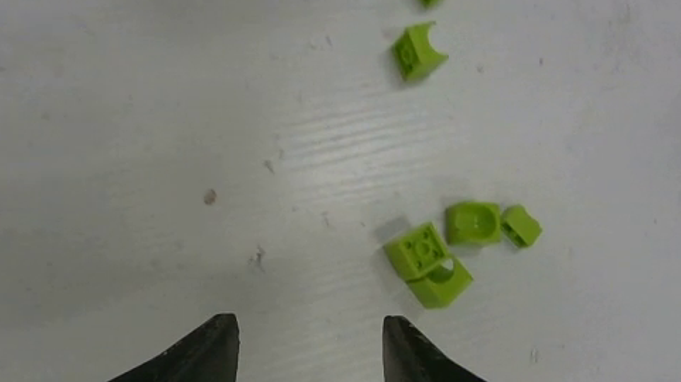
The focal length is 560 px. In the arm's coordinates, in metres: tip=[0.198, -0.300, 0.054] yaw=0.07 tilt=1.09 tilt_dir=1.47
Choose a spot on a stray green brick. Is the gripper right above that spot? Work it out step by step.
Stray green brick: at (523, 229)
Where the gripper would land: (278, 336)
Gap right in the picture ≈ 0.099 m
Gap up in the picture ≈ 0.044 m
Picture right, in the arm's axes = (cos(yaw), sin(yaw)) = (cos(0.07), sin(0.07)) = (0.998, 0.070)
Picture up, in the arm's axes = (-sin(yaw), cos(yaw)) = (-0.070, 0.998)
Move = gap right * picture right + gap up * picture up = 0.099 * (0.998, 0.070) + 0.044 * (-0.070, 0.998) = (0.096, 0.051) m
Goal = tip + move = (0.198, -0.300) + (0.096, 0.051) = (0.294, -0.249) m
Distance to move = sqrt(0.096^2 + 0.051^2) = 0.109 m
Lined up (within 0.02 m)? 0.109 >= 0.02, so no
